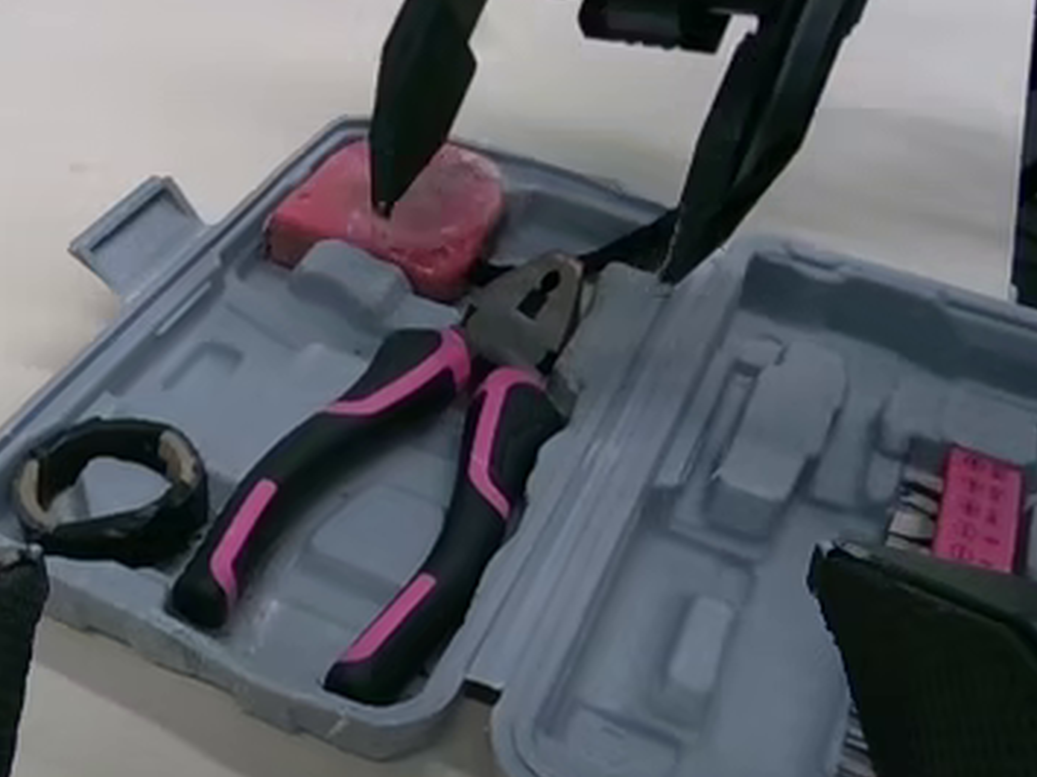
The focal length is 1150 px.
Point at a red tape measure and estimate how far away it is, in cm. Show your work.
Pixel: (439, 223)
Edges: (295, 188), (492, 233)
Size in pixels = sqrt((492 - 295)**2 + (233 - 188)**2) = 202 px
Real size ~ 5.9 cm
Distance = focal length * real size / size in pixels = 1150 * 5.9 / 202 = 33.6 cm
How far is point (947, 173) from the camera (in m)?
0.395
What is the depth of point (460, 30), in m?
0.288
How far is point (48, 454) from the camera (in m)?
0.264
